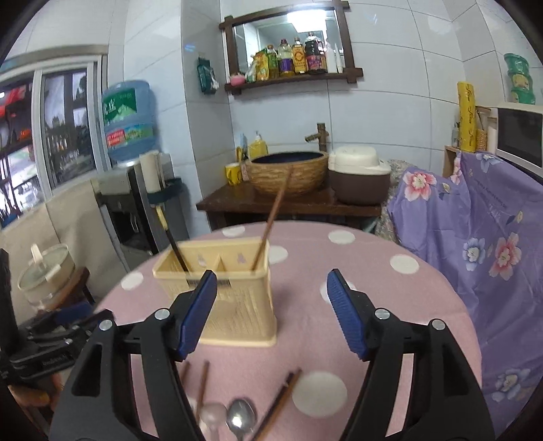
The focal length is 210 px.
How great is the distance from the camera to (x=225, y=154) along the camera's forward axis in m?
1.142

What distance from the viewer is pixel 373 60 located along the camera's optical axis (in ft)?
2.508

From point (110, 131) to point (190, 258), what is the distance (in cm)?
86.0

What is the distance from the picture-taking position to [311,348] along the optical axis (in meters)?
0.264

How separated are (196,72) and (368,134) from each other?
951 mm

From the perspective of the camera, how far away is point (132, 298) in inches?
14.92

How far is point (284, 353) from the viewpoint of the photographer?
0.859 feet

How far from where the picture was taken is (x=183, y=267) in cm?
27.9

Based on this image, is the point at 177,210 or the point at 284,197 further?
the point at 177,210

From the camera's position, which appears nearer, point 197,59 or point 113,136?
point 113,136

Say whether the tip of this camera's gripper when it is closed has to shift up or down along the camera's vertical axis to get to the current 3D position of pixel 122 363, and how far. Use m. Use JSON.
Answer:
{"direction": "down", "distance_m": 0.019}

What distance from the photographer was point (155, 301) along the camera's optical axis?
0.375 meters

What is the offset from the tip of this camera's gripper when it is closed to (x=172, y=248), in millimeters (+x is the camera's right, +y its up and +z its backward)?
(-142, -5, -143)

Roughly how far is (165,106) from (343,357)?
3.715 feet

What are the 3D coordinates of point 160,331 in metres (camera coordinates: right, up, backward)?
(-0.042, -0.042, -0.062)

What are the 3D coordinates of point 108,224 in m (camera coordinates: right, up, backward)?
(-0.895, -0.028, -0.888)

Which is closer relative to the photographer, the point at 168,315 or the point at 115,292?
the point at 168,315

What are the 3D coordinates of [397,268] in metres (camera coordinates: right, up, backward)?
(0.272, -0.107, -0.385)

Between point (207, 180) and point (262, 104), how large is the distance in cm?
53.9

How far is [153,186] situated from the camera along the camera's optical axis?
2.520 feet

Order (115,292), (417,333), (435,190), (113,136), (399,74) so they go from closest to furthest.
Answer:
(417,333) < (115,292) < (435,190) < (113,136) < (399,74)

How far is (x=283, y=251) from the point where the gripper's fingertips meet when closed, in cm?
38.2

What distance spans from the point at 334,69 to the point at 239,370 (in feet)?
3.815

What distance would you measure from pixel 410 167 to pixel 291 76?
0.712m

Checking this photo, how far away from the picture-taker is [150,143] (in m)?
0.841

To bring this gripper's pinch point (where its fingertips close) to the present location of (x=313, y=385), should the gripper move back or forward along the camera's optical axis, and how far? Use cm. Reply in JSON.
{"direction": "forward", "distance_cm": 7.8}

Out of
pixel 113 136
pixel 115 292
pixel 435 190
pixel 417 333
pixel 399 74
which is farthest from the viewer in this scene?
pixel 399 74
